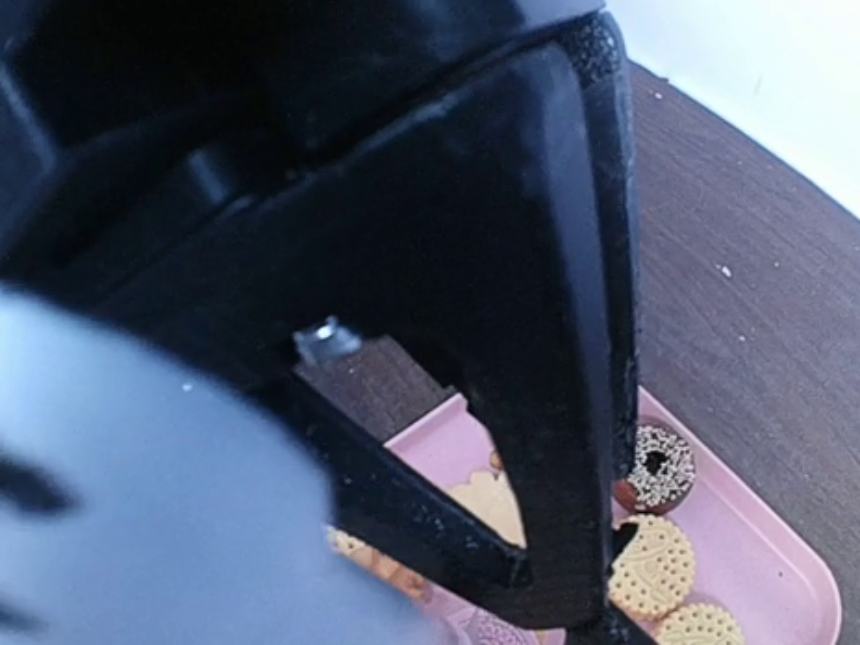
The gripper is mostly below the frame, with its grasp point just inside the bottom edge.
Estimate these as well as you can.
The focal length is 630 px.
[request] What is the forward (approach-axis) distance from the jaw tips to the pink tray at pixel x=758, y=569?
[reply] Approx. 4.1 inches.
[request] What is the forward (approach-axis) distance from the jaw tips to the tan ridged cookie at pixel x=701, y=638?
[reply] Approx. 2.9 inches.
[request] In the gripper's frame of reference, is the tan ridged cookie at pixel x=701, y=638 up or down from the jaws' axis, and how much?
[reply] 5.2 inches down.
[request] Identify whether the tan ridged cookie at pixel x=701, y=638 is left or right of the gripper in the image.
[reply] Right.
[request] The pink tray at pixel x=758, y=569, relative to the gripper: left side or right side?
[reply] Right.
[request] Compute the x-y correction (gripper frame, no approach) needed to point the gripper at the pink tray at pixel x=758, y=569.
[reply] 7.2 inches right, then 5.1 inches down.
